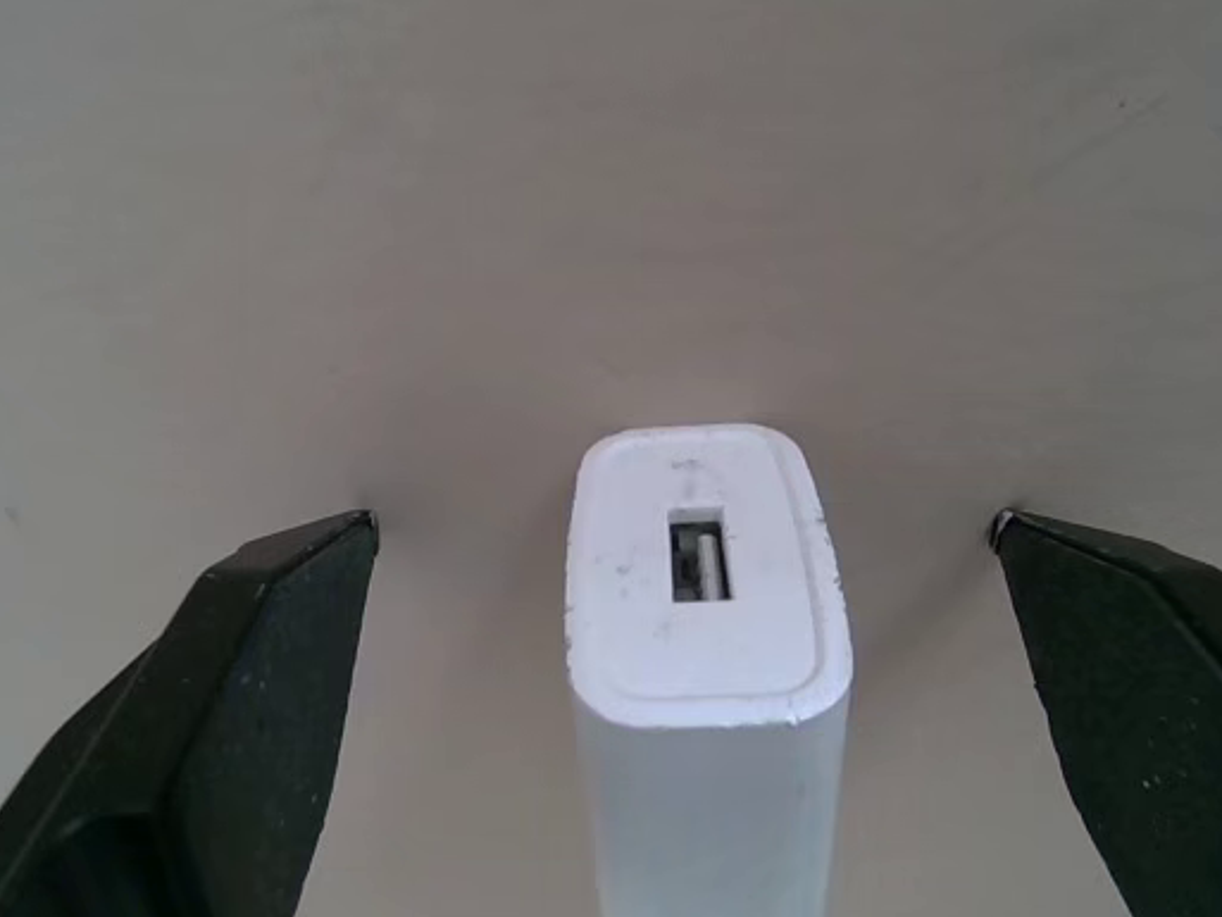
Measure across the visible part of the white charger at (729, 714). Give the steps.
Actual span ≈ 2.2 cm
Endpoints: (577, 714), (846, 714)
Span in the image = 846 - 577 = 269 px
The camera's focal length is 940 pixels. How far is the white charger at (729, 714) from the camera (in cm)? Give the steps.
Distance from the camera = focal length · actual span / span in the image = 940 · 2.2 / 269 = 7.7 cm
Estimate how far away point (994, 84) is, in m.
0.078
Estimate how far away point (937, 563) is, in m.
0.108
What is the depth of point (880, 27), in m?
0.076
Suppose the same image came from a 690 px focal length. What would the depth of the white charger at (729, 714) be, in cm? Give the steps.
Distance from the camera = focal length · actual span / span in the image = 690 · 2.2 / 269 = 5.6 cm
